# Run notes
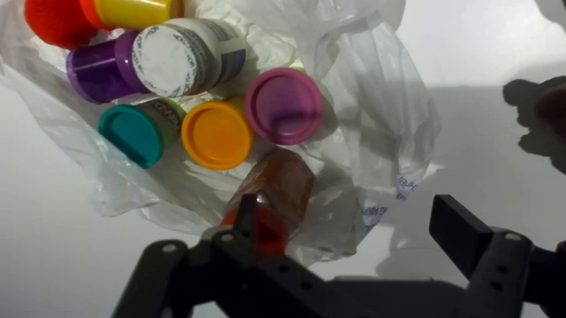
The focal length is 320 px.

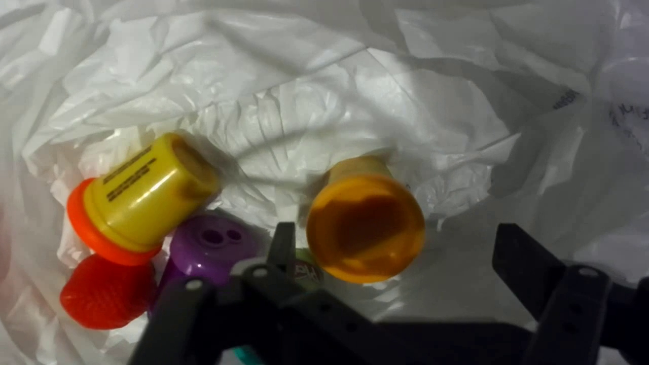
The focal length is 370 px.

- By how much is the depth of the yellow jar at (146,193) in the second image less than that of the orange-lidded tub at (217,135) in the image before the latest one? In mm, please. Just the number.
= 62
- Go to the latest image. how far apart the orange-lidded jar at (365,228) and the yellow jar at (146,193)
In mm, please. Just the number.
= 100
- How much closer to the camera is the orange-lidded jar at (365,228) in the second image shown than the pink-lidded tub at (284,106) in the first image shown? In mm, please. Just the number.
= 51
